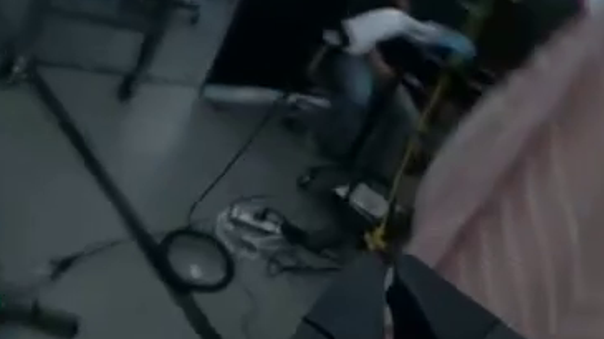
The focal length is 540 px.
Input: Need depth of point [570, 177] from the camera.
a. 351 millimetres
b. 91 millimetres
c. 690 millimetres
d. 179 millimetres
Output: c
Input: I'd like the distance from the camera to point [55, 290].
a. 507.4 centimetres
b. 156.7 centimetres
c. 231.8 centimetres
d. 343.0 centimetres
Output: b
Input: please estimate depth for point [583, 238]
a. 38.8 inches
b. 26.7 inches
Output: b
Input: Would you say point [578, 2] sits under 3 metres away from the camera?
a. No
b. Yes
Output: b
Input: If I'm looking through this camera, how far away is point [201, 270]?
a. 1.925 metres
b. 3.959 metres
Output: a
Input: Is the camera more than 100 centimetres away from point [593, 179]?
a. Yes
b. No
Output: b
